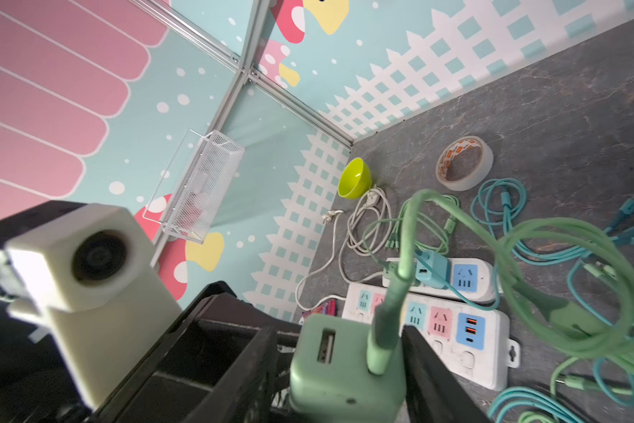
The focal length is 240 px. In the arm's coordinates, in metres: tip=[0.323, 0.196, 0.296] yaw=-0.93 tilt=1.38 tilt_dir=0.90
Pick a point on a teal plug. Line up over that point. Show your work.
Teal plug: at (432, 270)
Where the gripper would land: (592, 417)
Error right in the picture ≈ -0.069 m
Error up in the picture ≈ 0.146 m
Picture right, in the arm's axes = (cos(yaw), sin(yaw)) = (cos(-0.93), sin(-0.93)) = (0.598, -0.802)
Picture up, in the arm's axes = (-sin(yaw), cos(yaw)) = (0.802, 0.598)
Move = error right × picture right + error up × picture up = -0.069 × (0.598, -0.802) + 0.146 × (0.802, 0.598) = (0.076, 0.143) m
Target = tip + move = (0.323, 0.196) + (0.076, 0.143) = (0.399, 0.339) m
Length of the move = √(0.076² + 0.143²) = 0.162 m
Already lined up (within 0.02 m)? 0.162 ≥ 0.02, so no
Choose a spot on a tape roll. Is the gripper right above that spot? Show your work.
Tape roll: at (465, 164)
Where the gripper would land: (592, 417)
Error right in the picture ≈ 0.015 m, ignoring height (the point only appears left of the landing spot because of the viewpoint)
Error up in the picture ≈ 0.333 m
Picture right, in the arm's axes = (cos(yaw), sin(yaw)) = (cos(-0.93), sin(-0.93)) = (0.598, -0.802)
Picture up, in the arm's axes = (-sin(yaw), cos(yaw)) = (0.802, 0.598)
Move = error right × picture right + error up × picture up = 0.015 × (0.598, -0.802) + 0.333 × (0.802, 0.598) = (0.276, 0.187) m
Target = tip + move = (0.323, 0.196) + (0.276, 0.187) = (0.599, 0.383) m
Length of the move = √(0.276² + 0.187²) = 0.333 m
Lined up (within 0.02 m)? 0.333 ≥ 0.02, so no
